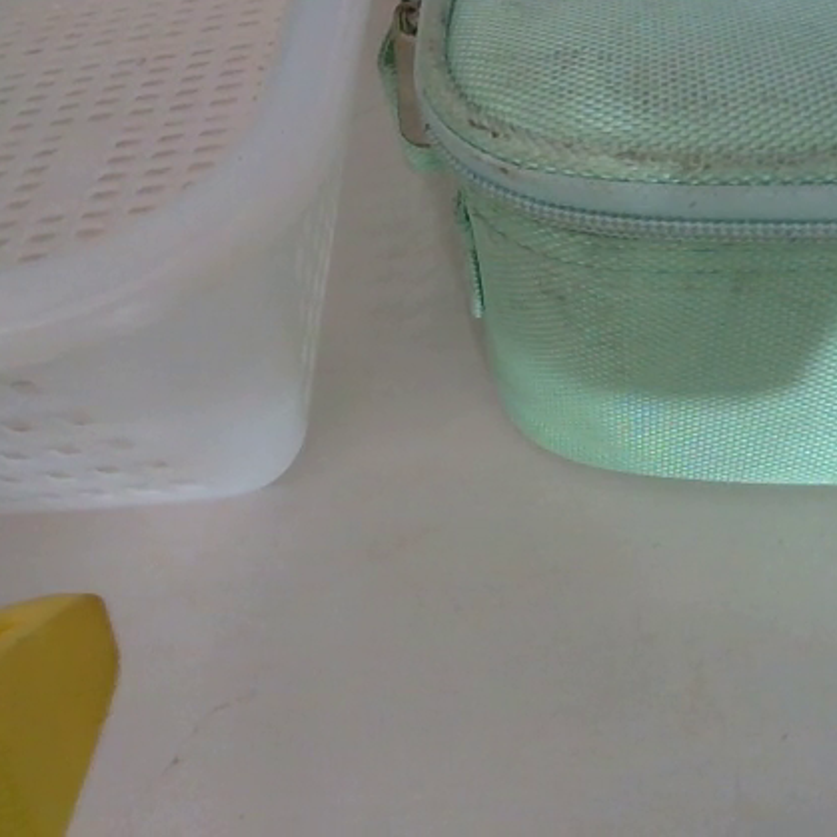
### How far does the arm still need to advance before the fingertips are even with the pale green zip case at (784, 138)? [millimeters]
I'd say 44 mm.

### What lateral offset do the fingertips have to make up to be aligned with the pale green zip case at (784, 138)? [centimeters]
Something like 4.0 cm right.

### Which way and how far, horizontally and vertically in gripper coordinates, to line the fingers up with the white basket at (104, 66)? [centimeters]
Go 15.8 cm left and 3.6 cm up.

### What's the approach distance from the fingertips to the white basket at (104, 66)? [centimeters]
The white basket at (104, 66) is 26.3 cm ahead.

